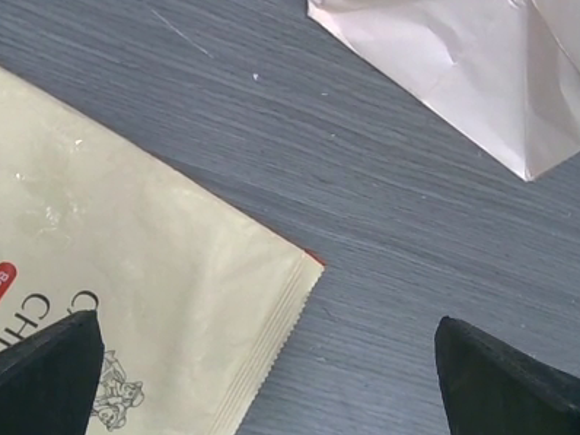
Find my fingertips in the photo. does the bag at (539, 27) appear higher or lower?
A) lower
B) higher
B
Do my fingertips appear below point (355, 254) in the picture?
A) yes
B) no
A
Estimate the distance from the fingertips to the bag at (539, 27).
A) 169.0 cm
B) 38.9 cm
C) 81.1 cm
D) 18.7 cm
D
